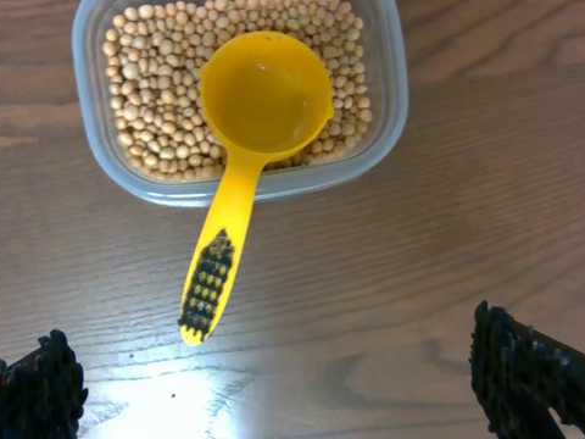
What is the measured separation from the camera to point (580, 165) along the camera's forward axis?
1.024 feet

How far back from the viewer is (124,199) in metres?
0.250

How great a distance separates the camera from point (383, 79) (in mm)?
209

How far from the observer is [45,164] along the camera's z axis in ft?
0.786

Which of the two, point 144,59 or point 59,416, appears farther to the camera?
point 144,59

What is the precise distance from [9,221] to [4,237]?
0.011 metres

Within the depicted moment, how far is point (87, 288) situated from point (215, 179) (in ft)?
0.408

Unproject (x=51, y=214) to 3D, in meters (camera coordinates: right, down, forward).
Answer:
(-0.155, -0.004, 0.242)

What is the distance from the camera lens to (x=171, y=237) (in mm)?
257

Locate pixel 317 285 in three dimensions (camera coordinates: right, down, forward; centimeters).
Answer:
(1.7, 4.6, 27.7)

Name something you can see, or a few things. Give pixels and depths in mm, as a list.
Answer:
- yellow scoop (263, 92): 212 mm

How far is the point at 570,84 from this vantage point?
1.009 ft

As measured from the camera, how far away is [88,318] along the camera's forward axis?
0.249 meters

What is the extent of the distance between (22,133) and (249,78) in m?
0.152

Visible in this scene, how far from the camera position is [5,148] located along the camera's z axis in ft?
0.769

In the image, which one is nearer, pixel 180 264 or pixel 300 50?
pixel 300 50

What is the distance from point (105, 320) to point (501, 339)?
239mm
